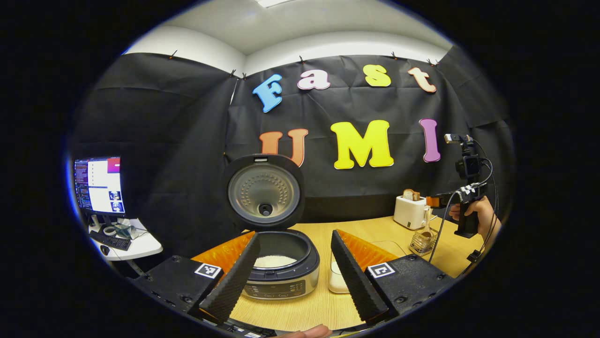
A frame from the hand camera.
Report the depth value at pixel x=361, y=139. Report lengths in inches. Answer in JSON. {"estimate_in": 30.3}
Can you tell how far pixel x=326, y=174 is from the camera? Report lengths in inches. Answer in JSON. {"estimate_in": 33.2}
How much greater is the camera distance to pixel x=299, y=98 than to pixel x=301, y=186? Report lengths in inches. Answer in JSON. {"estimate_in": 20.2}
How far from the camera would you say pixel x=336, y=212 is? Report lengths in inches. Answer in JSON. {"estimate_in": 32.5}
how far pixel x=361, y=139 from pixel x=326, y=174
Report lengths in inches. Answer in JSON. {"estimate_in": 12.0}
